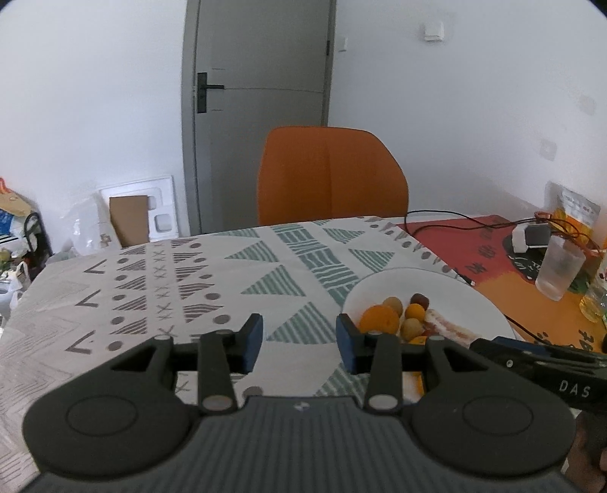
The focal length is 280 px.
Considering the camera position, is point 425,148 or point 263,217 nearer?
point 263,217

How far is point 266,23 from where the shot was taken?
3.945ft

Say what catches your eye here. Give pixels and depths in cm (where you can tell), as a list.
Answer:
- large orange (379,319): 26.9 cm
- orange chair (330,178): 80.5 cm
- plate (467,292): 31.9 cm
- clear cup (560,267)

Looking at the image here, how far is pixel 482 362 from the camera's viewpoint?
72 mm

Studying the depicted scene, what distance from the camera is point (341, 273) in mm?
395

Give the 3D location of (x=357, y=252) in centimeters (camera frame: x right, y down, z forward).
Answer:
(8.9, -0.2, 44.7)

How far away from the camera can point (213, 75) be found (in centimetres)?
126.4

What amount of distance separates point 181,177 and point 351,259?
138.4 centimetres

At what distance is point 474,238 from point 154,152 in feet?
5.078

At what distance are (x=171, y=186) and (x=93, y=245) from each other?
0.561m

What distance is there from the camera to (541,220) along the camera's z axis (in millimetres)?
503

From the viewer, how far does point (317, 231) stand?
506 millimetres

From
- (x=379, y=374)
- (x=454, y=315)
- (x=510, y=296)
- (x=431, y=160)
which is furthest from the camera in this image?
(x=431, y=160)

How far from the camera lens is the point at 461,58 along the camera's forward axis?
704 mm

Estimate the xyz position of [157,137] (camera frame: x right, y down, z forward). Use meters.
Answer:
(-0.799, -0.644, 1.320)

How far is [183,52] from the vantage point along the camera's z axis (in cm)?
112.5

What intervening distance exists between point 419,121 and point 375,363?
46.22 inches

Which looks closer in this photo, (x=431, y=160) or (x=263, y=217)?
(x=263, y=217)
